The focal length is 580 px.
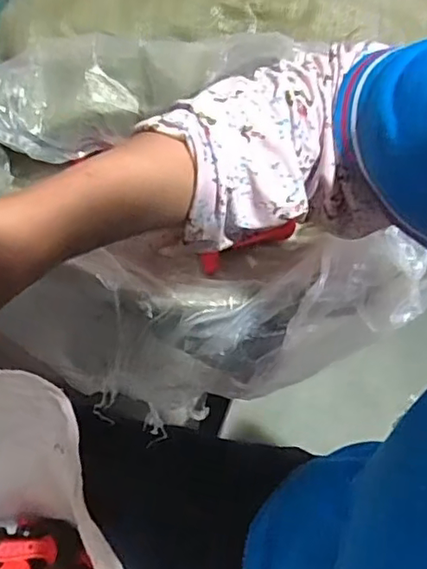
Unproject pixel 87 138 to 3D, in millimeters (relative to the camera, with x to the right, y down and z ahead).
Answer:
(-110, -127, 504)

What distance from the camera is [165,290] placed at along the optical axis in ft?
1.539

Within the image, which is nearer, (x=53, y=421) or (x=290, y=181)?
(x=290, y=181)

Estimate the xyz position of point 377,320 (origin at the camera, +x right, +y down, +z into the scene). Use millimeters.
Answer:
(130, 30, 484)

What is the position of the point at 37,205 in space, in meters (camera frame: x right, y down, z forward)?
(-0.076, -0.034, 0.247)

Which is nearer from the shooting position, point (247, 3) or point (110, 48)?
point (110, 48)

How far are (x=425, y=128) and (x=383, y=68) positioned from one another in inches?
1.96

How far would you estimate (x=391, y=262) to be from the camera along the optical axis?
0.471 metres

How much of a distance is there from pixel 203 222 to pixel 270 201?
3.8cm

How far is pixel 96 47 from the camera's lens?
460mm

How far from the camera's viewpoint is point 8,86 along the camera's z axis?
456mm

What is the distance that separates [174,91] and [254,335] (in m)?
0.203

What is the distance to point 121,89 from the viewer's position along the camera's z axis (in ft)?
1.552

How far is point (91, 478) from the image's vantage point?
559 mm

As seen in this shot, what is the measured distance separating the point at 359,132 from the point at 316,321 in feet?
0.672

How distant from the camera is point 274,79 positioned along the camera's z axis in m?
0.312

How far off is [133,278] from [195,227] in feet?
0.536

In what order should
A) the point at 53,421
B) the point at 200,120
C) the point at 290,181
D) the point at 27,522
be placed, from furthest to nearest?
the point at 27,522 → the point at 53,421 → the point at 290,181 → the point at 200,120

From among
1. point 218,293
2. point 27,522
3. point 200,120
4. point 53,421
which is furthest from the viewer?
point 27,522

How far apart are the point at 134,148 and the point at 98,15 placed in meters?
0.309

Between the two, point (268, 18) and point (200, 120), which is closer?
point (200, 120)

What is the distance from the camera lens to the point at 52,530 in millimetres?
656

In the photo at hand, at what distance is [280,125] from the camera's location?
0.991 feet
